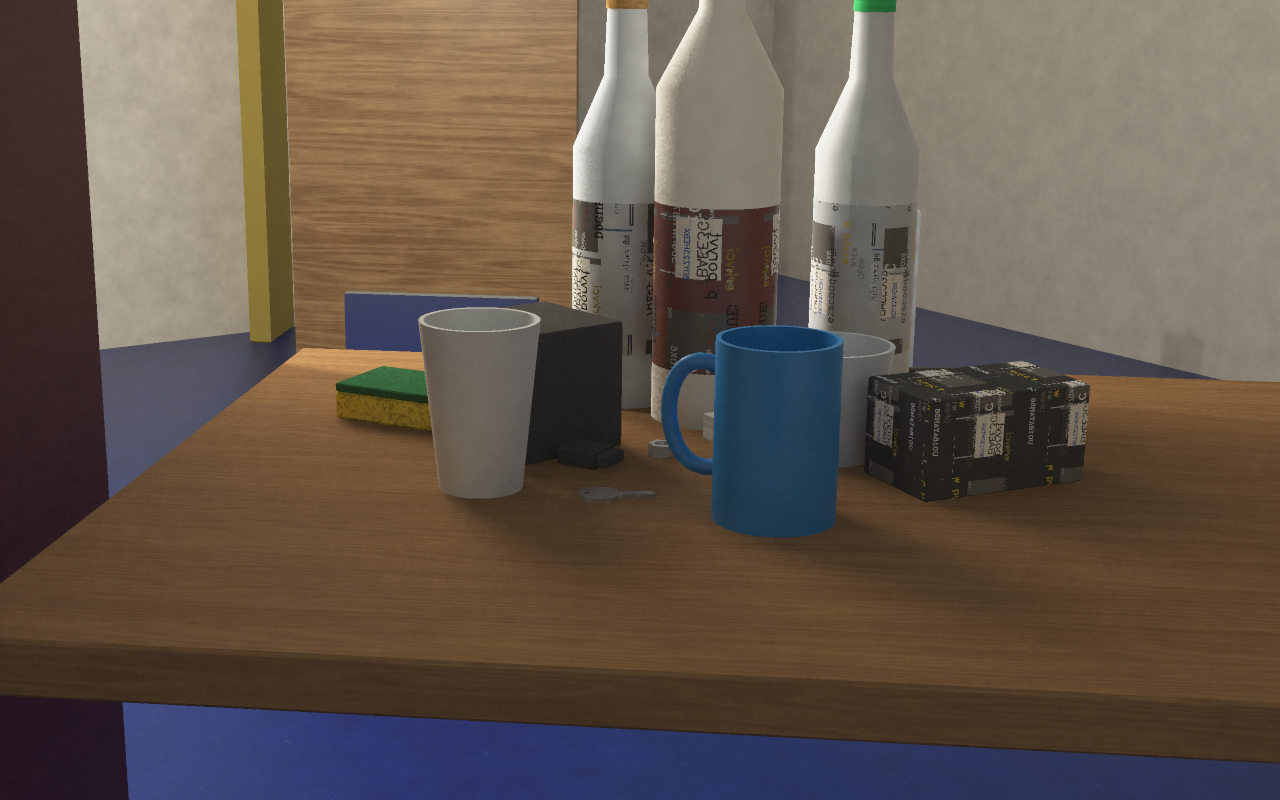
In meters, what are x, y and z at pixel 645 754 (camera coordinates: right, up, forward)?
(0.007, -0.435, 2.124)

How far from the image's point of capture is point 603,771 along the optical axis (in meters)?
2.078

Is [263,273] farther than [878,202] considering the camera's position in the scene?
Yes

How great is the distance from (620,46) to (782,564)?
448mm

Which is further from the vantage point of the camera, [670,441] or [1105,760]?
[1105,760]

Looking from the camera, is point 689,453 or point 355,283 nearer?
point 689,453

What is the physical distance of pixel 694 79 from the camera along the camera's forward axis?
45.51 inches

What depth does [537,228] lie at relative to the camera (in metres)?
3.671

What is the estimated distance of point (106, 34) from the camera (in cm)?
407.1

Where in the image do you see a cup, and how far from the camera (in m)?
(480, 396), 1.026 m

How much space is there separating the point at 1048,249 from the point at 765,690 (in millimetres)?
3835

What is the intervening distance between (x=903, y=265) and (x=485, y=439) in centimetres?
37.7

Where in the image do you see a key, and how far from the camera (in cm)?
(609,494), 105.1 cm

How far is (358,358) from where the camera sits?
1.406 meters

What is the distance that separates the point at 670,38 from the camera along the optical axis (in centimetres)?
501.3

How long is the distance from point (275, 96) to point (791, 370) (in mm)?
3533

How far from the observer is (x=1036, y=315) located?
4525mm

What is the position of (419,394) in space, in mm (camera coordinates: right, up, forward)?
(-152, 4, 1190)

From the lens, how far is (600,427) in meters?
1.153
